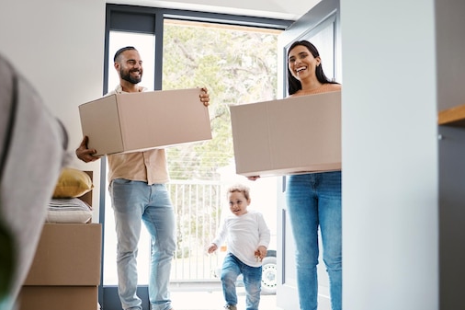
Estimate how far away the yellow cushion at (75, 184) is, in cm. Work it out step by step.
Endpoints: (55, 186), (93, 186)
Actual span ≈ 17.1 cm
Span in the image = 93 - 55 = 38 px
Focal length ≈ 550 px
Distance = focal length × actual span / span in the image = 550 × 17.1 / 38 = 247.5 cm
